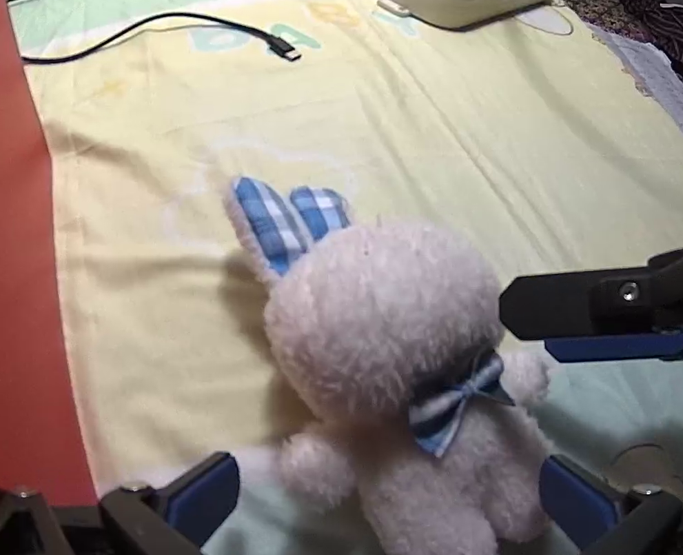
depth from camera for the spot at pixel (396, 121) approximately 11.1 in
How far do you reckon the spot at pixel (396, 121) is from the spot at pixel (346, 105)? approximately 1.2 in
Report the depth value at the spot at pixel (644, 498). approximately 3.1 in
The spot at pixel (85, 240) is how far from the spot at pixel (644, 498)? approximately 9.2 in
